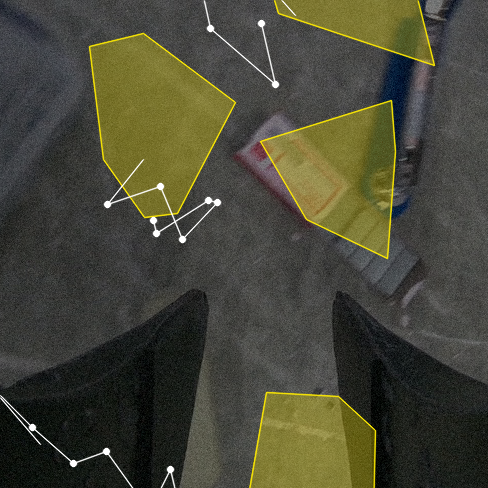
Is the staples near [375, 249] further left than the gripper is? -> Nope.
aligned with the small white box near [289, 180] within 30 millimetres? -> Nope.
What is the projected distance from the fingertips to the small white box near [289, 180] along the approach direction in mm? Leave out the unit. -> 123
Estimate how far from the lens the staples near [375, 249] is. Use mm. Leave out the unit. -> 295
